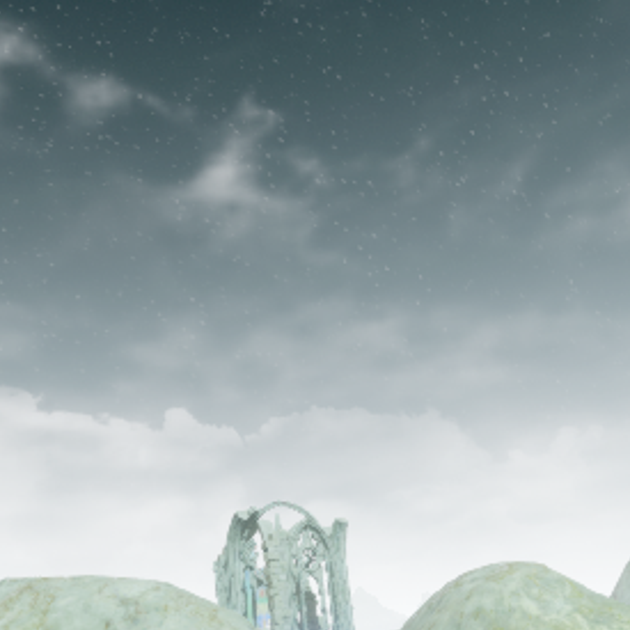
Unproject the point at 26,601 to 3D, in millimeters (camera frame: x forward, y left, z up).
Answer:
(21786, 9470, -9647)

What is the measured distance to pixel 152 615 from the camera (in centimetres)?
2089

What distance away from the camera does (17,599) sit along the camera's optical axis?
22046mm

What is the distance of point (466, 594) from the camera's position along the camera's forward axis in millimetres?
24677

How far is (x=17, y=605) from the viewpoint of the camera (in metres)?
21.7

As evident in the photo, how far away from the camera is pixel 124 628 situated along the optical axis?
20258 millimetres

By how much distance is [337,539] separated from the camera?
5007 cm

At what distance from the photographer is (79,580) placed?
75.3ft

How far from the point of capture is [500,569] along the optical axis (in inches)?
1024

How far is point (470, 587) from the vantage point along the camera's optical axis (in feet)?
81.7
